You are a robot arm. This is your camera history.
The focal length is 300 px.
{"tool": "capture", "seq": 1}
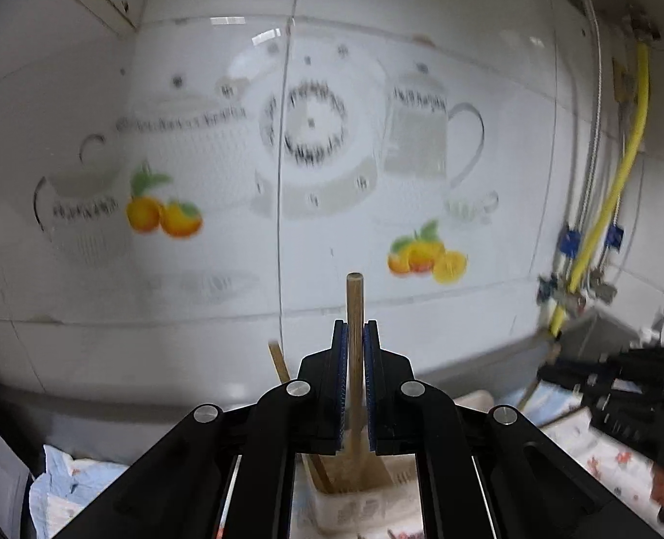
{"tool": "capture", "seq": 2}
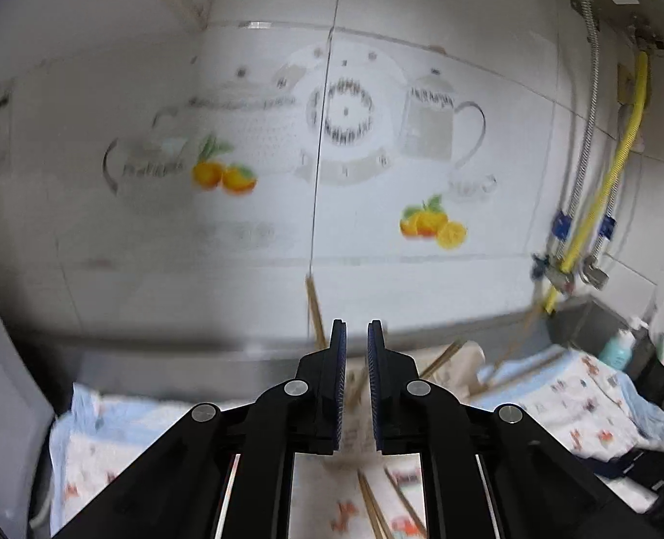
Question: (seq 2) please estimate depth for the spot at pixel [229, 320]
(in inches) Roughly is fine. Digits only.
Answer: 14

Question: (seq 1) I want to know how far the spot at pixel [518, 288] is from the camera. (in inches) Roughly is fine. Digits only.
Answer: 14

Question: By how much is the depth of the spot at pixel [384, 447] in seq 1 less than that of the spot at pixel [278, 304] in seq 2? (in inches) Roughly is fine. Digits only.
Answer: 11

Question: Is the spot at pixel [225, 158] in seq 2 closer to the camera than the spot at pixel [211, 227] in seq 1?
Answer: Nope.

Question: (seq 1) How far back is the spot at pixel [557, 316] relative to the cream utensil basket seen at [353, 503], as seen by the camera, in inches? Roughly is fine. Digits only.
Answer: 9

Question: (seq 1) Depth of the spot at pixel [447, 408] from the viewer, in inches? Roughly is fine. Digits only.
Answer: 3

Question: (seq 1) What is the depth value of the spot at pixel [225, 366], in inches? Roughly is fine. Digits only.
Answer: 11

